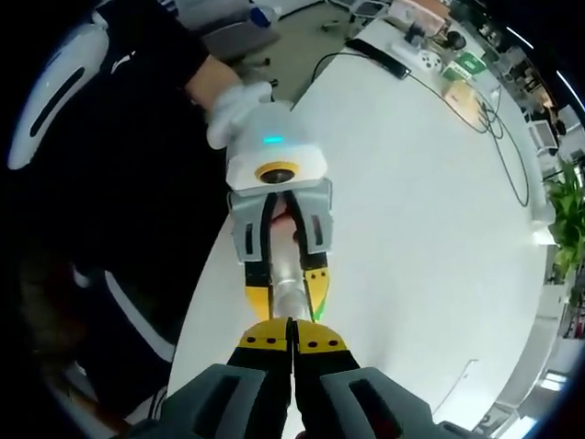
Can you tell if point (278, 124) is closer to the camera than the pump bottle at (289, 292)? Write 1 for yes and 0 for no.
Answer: 1
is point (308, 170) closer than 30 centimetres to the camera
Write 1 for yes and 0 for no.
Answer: 1
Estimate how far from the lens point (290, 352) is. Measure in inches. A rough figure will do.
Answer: 3 inches
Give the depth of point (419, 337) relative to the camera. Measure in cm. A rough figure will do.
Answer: 22 centimetres
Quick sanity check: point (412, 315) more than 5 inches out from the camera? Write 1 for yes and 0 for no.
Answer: 1
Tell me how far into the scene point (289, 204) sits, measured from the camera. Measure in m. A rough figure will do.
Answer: 0.18 metres
